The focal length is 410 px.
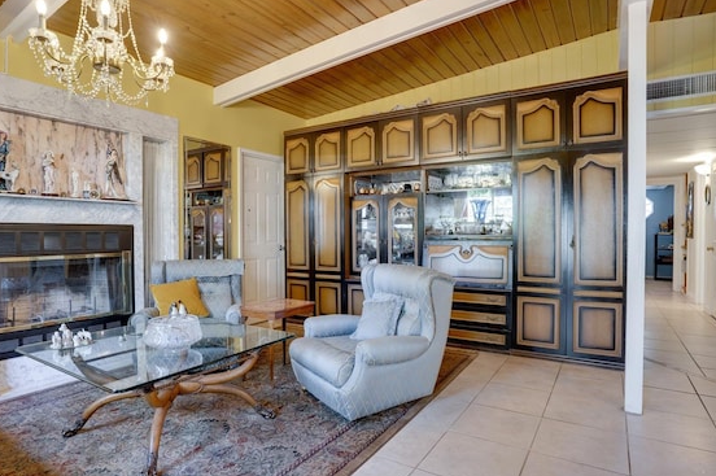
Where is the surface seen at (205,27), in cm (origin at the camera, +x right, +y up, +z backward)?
(-130, 180, -350)

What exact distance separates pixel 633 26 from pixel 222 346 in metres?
3.38

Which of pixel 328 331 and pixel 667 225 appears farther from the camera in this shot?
pixel 667 225

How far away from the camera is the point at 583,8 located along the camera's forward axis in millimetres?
3746

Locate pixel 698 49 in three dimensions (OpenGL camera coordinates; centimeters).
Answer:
(335, 185, -406)

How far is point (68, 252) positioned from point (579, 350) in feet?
15.2

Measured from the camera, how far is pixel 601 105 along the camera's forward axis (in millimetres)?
3628

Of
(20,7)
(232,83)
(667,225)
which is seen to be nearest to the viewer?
(20,7)

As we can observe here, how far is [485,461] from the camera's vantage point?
214cm

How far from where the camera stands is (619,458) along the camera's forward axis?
2154mm

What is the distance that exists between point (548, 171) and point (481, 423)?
244 centimetres

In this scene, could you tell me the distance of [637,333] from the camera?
2659mm

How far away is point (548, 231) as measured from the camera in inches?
153

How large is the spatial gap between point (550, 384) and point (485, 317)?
101cm

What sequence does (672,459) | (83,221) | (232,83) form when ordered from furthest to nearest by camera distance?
(232,83)
(83,221)
(672,459)

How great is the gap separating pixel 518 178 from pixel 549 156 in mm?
333

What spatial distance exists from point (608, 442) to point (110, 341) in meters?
3.18

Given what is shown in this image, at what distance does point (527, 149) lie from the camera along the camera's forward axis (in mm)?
3964

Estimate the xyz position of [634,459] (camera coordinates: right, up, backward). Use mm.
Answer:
(1450, -1161, -2139)

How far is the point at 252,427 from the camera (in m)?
2.52

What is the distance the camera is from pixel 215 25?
11.4 feet

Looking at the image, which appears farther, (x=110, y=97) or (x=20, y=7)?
(x=110, y=97)
